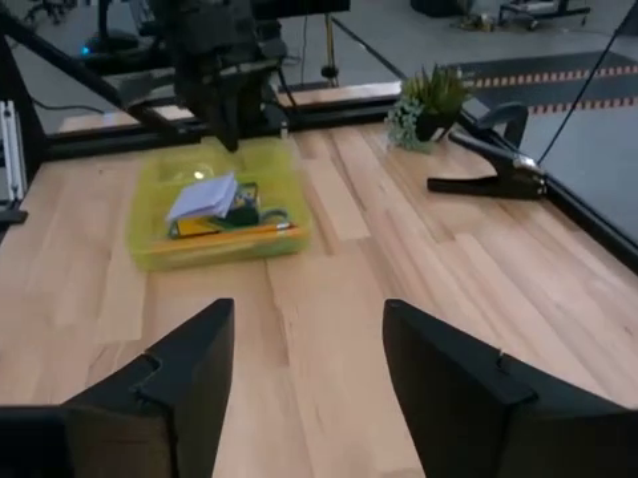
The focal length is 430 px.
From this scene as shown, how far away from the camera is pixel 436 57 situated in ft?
12.215

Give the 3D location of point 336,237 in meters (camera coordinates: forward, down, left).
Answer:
(0.537, -0.002, -0.020)

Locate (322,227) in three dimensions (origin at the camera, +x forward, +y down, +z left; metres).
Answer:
(0.551, -0.014, -0.002)

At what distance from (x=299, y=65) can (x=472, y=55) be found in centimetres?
150.3

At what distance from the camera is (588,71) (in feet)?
11.363

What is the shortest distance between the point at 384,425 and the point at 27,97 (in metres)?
0.669

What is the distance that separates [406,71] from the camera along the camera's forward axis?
348.0 centimetres

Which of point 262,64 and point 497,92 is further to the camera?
point 497,92

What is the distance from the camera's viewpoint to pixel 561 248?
21.00 inches

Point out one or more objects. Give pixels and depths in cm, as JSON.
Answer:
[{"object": "pale blue square notepad", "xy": [202, 199], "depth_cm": 50.5}]

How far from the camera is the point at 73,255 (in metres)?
0.498

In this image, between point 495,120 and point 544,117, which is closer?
point 495,120

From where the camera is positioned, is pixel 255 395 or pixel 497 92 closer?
pixel 255 395

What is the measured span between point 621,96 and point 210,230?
3.473 m

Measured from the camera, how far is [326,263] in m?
0.500

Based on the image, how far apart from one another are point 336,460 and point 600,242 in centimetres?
41.4

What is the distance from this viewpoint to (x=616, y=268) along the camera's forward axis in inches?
20.15

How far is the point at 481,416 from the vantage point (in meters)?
0.069
